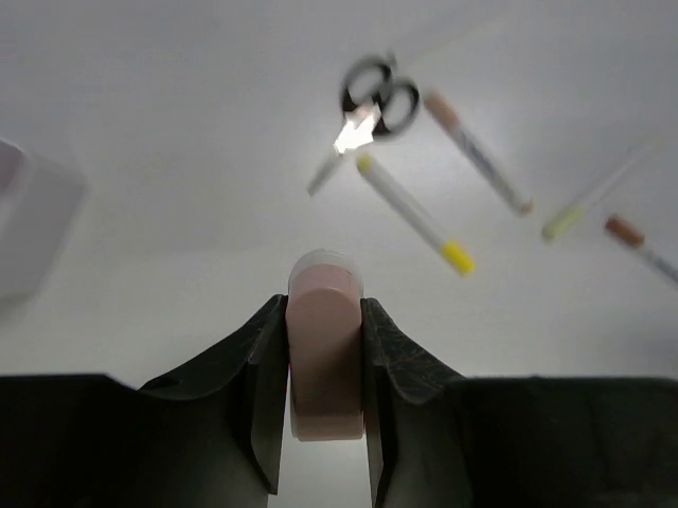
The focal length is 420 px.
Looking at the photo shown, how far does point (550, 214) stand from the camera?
13.24 inches

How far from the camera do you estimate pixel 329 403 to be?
12.8 cm

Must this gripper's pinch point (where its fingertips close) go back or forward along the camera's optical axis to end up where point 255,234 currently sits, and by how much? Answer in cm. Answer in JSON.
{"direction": "forward", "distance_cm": 15.6}

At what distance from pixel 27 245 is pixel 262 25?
218mm

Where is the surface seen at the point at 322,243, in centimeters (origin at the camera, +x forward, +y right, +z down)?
(31.2, -1.5, -1.2)

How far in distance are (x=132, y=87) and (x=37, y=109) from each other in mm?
66

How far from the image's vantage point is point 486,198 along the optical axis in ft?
1.08

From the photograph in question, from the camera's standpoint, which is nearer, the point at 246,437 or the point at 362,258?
the point at 246,437

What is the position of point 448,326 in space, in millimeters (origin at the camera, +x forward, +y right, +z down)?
(325, 84, 52)

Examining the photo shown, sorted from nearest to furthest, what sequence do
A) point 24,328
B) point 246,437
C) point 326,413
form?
point 246,437 < point 326,413 < point 24,328

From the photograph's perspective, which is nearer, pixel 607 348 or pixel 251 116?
pixel 251 116

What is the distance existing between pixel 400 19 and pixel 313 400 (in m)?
0.30

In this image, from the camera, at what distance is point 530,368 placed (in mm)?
334

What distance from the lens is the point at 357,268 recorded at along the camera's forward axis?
12.39 inches

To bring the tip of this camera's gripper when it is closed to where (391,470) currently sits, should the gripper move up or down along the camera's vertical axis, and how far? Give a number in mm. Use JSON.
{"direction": "down", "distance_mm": 18}

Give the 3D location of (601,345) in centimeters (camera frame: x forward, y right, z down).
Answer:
(34.2, 21.6, 7.1)

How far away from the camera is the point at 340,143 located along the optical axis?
0.31 meters

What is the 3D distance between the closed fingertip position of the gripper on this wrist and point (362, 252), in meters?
0.17

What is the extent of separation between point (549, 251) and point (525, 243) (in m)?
0.02

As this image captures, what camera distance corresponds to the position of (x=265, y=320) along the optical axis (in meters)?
0.12

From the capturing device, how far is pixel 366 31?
31.6 cm

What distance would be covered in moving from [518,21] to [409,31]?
0.306ft

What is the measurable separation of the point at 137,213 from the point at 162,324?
0.267 feet

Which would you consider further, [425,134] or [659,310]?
[659,310]

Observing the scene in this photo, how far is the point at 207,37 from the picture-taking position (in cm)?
30.1

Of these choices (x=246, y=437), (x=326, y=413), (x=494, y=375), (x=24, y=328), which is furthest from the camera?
(x=494, y=375)

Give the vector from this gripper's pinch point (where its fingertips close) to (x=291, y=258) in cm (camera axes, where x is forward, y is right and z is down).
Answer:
(15.9, -3.1, -1.7)
